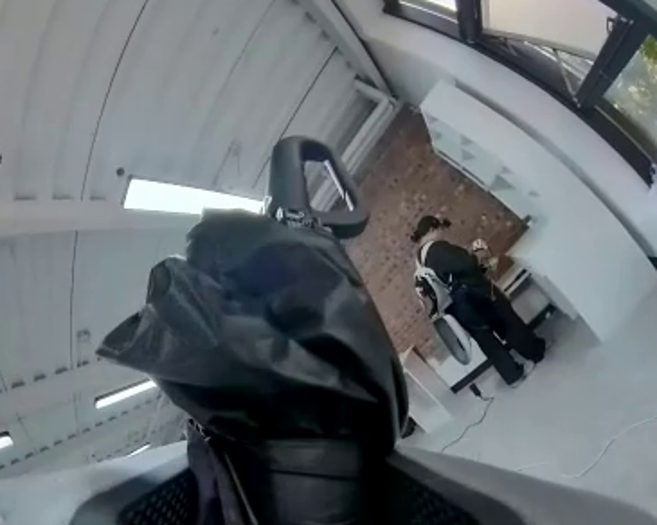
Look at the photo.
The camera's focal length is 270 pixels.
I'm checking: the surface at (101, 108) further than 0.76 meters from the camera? yes
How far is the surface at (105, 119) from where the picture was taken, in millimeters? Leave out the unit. 1212
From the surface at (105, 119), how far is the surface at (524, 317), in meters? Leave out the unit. 3.595
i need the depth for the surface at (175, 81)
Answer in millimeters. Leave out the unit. 1410
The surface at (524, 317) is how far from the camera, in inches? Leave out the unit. 92.3
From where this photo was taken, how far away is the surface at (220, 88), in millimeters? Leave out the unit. 1679
